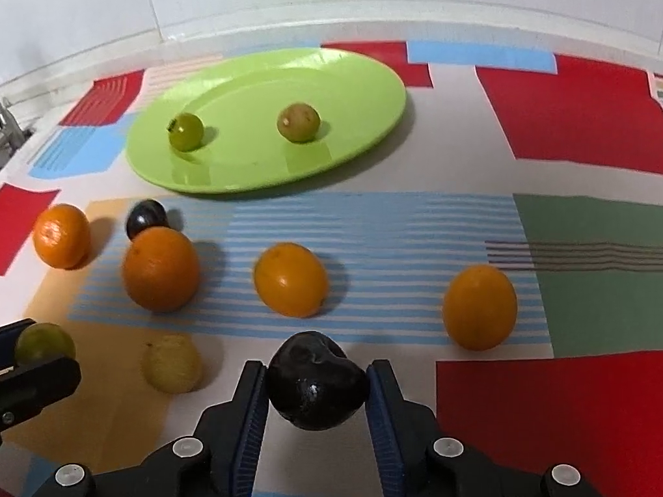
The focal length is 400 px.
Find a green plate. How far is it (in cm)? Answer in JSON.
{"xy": [239, 97], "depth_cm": 32.3}
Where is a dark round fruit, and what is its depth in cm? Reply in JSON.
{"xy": [315, 387], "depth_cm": 10.1}
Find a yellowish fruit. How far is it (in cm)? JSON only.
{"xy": [171, 363], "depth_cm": 14.8}
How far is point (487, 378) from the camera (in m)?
0.149
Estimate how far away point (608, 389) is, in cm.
13.4
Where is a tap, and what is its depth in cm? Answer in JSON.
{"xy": [12, 138], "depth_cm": 38.8}
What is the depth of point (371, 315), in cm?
17.6
